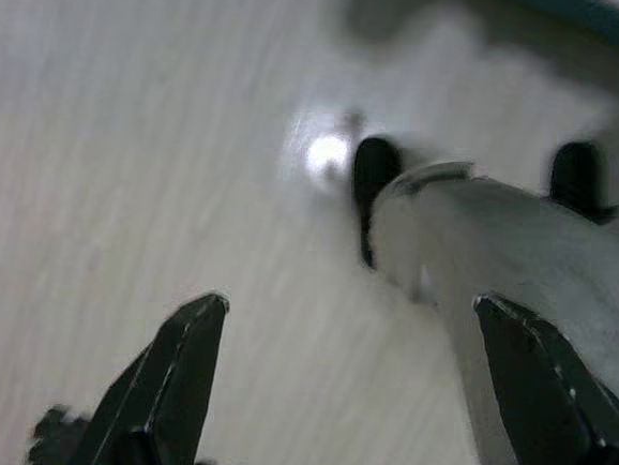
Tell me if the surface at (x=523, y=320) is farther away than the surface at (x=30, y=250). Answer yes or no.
no
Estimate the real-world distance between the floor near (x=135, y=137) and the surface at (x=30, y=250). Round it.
10 inches
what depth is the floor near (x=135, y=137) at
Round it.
25 inches
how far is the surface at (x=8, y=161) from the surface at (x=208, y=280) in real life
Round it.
14 inches
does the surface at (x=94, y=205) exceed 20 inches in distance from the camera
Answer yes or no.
yes
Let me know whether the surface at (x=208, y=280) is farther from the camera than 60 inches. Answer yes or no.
no
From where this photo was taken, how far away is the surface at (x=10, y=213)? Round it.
27 inches
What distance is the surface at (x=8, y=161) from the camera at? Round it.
26 inches
